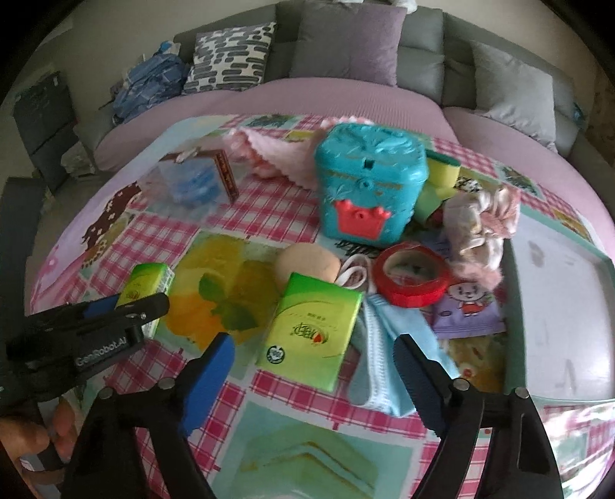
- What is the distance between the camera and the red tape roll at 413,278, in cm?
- 18.1 cm, roughly.
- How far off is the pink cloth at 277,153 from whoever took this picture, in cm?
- 25.8 cm or so.
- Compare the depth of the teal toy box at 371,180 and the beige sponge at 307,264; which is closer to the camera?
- The teal toy box, by the look of it.
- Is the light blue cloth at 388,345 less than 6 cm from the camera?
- no
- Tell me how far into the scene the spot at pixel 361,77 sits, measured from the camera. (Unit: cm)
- That's 61.3 cm.
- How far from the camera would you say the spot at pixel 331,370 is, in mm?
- 124 mm, roughly.
